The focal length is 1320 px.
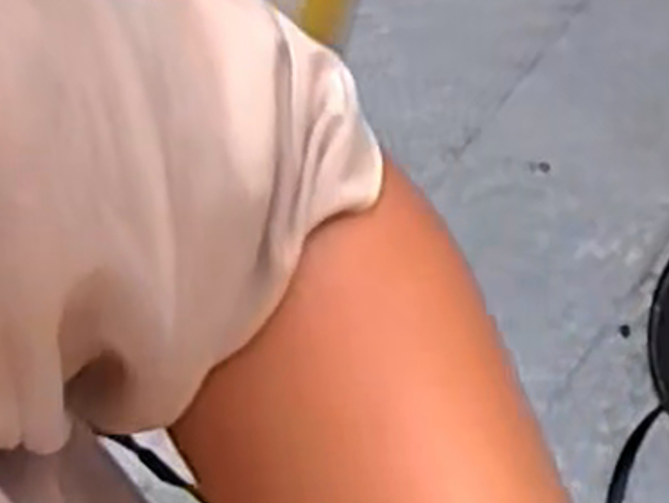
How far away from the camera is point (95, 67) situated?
25.1 centimetres

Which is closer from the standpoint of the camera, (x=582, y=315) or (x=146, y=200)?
(x=146, y=200)

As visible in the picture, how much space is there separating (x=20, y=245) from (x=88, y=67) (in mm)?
47

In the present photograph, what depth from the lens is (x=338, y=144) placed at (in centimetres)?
35.3

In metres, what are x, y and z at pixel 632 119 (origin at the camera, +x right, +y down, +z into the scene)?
(0.400, -0.178, 1.750)

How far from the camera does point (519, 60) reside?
1.806 metres

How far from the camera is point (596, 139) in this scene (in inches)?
68.50

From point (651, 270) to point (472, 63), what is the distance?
0.379 metres

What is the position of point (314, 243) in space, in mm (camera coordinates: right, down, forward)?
(-5, -2, 349)

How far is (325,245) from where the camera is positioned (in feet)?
1.146

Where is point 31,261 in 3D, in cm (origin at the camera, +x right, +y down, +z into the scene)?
(-4.8, 0.2, 21.9)

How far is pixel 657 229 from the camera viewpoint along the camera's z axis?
168.6 cm

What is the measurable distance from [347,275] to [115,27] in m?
0.112

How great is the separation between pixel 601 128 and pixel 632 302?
24.8 cm

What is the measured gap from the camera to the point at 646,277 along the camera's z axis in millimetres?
1674

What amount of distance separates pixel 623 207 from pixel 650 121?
0.136m

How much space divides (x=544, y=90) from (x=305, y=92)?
4.796 feet

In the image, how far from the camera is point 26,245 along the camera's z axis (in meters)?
0.217

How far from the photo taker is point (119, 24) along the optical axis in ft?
0.853
